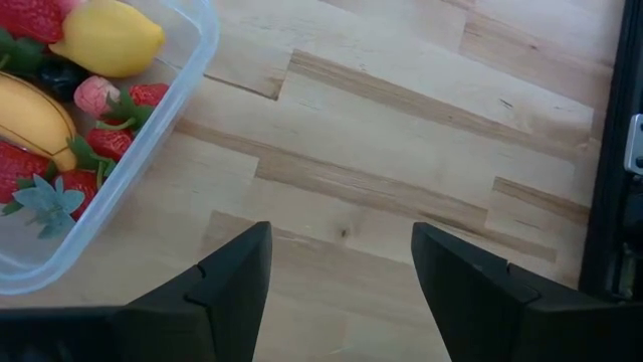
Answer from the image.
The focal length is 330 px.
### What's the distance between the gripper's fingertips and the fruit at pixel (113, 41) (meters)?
About 0.18 m straight-line.

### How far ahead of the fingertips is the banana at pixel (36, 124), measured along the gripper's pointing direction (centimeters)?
Estimated 9 cm.

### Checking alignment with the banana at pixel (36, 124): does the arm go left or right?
Left.

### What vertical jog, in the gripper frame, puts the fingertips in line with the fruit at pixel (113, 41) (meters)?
Shift 0.07 m up.

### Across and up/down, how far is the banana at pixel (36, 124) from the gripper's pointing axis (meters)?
Move 0.17 m left and 0.02 m up.

